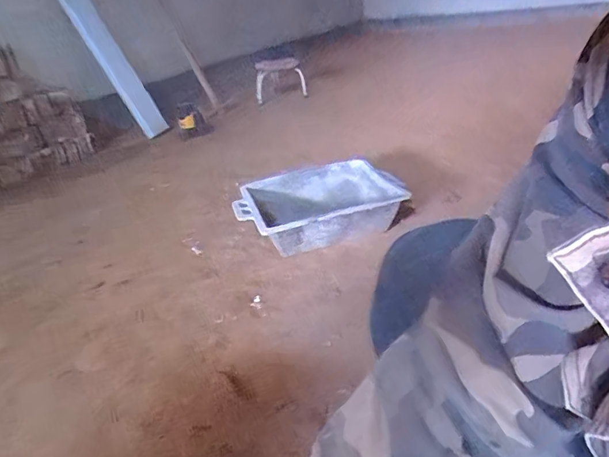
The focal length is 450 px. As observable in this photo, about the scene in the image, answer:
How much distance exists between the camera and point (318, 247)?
1.35 metres

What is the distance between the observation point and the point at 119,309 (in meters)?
1.17

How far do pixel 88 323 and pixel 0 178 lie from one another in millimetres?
1567

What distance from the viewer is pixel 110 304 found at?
3.913 ft

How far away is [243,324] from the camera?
1.07 metres

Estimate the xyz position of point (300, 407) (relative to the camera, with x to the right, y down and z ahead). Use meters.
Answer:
(-0.007, 0.324, 0.814)

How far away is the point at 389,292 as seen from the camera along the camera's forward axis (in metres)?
0.39

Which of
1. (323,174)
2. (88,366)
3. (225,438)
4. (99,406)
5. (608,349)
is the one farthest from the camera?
(323,174)

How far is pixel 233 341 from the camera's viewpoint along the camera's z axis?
1.00 m

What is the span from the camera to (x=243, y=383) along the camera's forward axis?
88.1cm

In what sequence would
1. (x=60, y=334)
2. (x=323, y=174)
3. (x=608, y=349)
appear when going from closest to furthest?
(x=608, y=349) < (x=60, y=334) < (x=323, y=174)

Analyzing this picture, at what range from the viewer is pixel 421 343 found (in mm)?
323

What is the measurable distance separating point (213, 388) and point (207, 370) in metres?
0.05

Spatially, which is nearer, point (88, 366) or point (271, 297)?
point (88, 366)

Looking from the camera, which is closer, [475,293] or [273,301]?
[475,293]

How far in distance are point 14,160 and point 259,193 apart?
1520 millimetres

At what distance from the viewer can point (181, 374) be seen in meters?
0.92

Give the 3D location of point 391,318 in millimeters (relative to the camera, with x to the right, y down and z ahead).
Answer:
(73, 76, 378)

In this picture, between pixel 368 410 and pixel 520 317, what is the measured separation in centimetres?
13.7

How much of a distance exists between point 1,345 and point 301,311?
0.78m

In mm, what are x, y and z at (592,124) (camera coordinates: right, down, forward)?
(146, -53, 228)

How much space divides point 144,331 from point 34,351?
251mm

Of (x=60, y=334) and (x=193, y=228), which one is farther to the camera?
(x=193, y=228)
